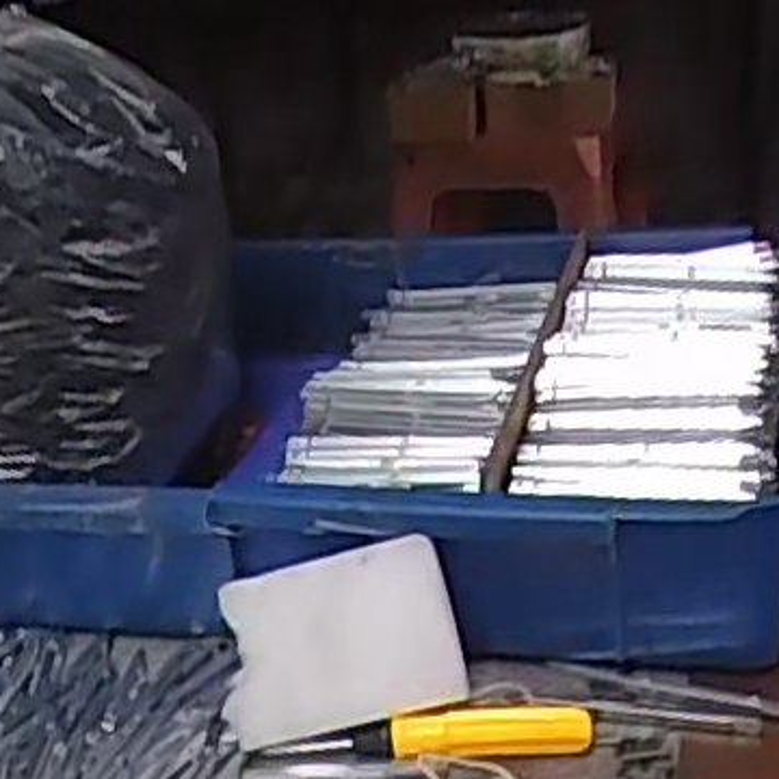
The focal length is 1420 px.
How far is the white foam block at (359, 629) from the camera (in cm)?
51.5
